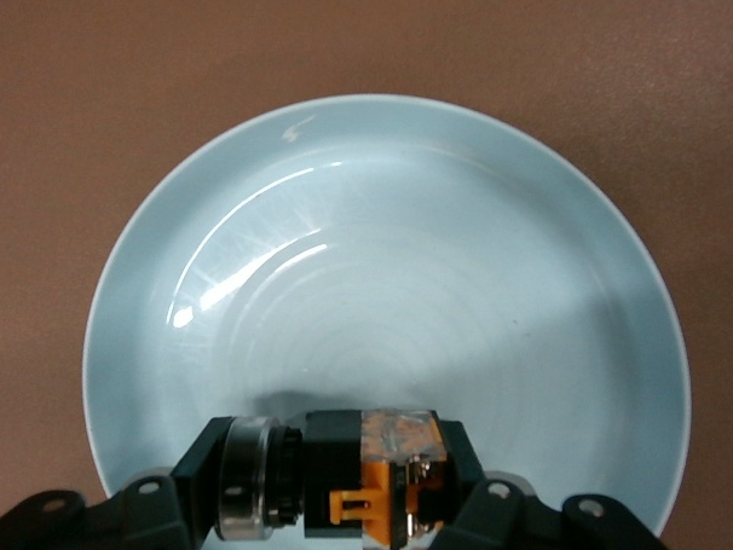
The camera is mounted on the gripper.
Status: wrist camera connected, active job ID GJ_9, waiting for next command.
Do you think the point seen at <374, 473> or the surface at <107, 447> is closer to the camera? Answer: the point seen at <374, 473>
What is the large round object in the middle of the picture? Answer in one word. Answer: Plate
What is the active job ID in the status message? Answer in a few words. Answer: GJ_9
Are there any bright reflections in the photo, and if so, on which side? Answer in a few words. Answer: Yes, on the left side
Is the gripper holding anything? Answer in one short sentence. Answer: No object can be seen held in the gripper.
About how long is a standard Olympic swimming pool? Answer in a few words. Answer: 50 metres
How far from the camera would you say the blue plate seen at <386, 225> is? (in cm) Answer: 15.3 centimeters
